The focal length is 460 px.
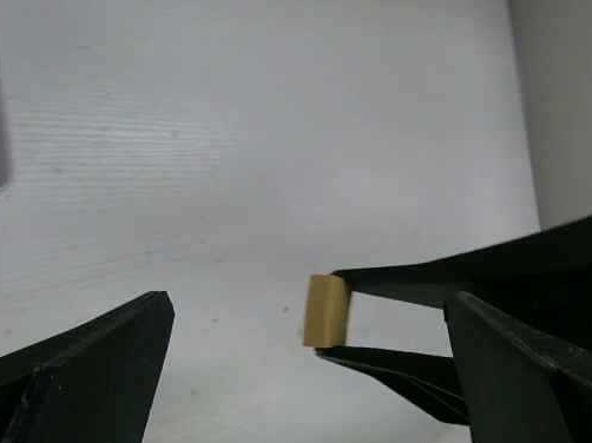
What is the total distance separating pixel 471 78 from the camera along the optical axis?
2.198 feet

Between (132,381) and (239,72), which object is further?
(239,72)

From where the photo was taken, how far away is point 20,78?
11.93 inches

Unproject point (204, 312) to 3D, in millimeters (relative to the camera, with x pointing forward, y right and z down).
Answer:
(361, -71, 71)

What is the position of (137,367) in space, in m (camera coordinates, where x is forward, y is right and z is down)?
(0.124, -0.042, 0.039)

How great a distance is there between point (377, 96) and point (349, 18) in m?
0.087

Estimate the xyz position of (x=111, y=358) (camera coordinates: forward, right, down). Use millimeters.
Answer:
(110, -44, 33)

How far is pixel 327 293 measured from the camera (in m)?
0.206

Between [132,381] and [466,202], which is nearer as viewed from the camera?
[132,381]

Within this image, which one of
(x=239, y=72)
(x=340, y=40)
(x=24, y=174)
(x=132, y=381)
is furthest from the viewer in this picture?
(x=340, y=40)

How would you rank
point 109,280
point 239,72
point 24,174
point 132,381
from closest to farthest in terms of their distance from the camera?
point 132,381 < point 24,174 < point 109,280 < point 239,72

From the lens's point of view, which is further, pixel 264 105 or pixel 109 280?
pixel 264 105

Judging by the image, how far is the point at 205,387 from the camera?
353 mm

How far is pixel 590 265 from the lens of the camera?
0.157 meters

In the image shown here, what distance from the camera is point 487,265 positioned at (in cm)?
18.5

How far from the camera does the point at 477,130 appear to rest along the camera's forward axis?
0.665 m

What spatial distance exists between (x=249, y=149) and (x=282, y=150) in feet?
0.119

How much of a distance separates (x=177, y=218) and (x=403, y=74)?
350 mm

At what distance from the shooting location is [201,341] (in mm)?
356

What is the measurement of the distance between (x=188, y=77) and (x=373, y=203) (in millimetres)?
229

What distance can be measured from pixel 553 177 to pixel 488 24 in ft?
0.986

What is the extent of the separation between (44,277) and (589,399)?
306 millimetres

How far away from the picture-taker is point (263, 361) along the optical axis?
39.0 centimetres
